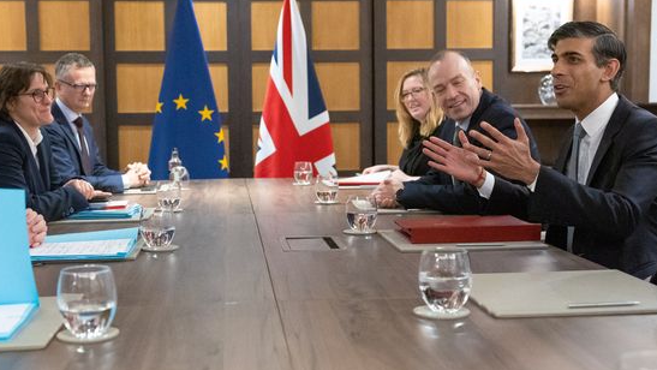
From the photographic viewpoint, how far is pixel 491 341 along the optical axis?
1277 millimetres

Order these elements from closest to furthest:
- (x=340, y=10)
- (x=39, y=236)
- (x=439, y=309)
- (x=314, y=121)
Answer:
(x=439, y=309) < (x=39, y=236) < (x=314, y=121) < (x=340, y=10)

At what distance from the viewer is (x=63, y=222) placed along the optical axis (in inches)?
109

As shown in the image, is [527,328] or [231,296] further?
[231,296]

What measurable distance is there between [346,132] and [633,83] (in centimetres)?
249

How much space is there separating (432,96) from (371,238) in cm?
228

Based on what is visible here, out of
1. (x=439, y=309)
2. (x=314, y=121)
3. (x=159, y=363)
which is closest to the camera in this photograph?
(x=159, y=363)

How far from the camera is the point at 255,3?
6408 mm

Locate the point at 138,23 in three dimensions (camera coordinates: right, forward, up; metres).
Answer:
(-1.51, 6.33, 1.29)

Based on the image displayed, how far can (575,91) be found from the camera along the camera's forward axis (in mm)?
2694

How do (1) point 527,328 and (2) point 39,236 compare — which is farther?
(2) point 39,236

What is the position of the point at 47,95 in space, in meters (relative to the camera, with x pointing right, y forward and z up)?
(-1.18, 3.33, 0.38)

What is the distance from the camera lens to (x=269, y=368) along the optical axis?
45.5 inches

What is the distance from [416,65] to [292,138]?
5.32ft

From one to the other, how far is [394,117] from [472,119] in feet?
10.7

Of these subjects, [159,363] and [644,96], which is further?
[644,96]

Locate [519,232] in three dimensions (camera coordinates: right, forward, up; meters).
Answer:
(0.53, 2.24, -0.13)

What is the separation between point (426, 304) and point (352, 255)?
0.57 metres

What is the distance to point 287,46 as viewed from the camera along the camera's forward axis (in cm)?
568

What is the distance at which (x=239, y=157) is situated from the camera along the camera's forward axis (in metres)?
6.60

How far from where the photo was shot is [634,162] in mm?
2425

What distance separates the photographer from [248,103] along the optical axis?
6.52 m

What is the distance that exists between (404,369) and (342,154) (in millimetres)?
5534
